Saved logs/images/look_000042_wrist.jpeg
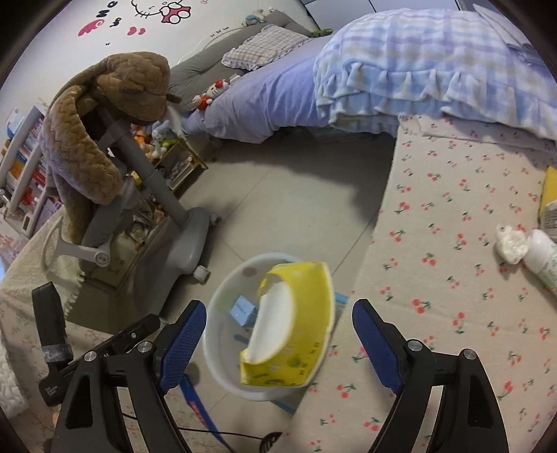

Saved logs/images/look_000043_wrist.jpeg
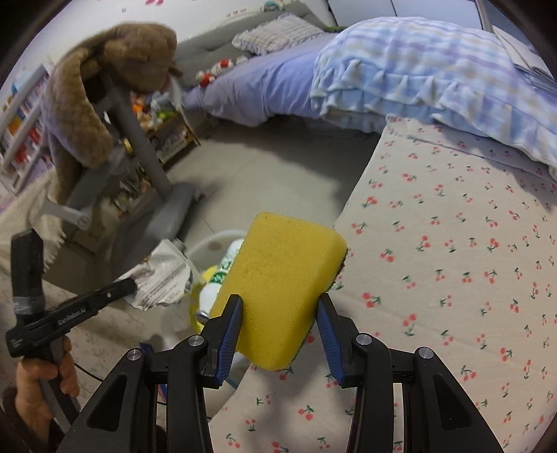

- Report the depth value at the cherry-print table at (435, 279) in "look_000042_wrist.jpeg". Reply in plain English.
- Depth: 6.1 inches.
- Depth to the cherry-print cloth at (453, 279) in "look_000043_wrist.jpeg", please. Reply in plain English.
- I'd say 5.7 inches.
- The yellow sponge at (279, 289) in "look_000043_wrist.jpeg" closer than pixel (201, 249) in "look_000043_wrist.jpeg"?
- Yes.
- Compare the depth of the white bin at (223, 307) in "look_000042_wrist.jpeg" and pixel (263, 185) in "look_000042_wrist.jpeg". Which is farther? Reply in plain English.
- That's pixel (263, 185) in "look_000042_wrist.jpeg".
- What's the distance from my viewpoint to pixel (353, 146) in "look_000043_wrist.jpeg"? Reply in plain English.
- That's 29.6 inches.
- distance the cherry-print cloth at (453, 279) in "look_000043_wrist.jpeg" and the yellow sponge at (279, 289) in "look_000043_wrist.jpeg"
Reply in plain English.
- Roughly 6.2 inches.
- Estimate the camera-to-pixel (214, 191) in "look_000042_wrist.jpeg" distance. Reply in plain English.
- Depth: 47.1 inches.
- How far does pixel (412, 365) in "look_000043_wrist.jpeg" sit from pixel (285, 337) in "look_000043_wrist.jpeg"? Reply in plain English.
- Roughly 2.5 inches.
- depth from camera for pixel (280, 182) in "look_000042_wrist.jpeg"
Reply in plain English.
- Roughly 35.0 inches from the viewpoint.
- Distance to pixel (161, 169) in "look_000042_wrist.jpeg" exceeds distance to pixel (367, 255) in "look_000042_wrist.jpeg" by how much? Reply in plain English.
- Something like 46.2 inches.
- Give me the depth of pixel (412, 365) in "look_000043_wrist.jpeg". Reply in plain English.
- Its depth is about 2.5 inches.
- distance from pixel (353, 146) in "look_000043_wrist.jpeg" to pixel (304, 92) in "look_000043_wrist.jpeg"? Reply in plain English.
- Around 13.4 inches.
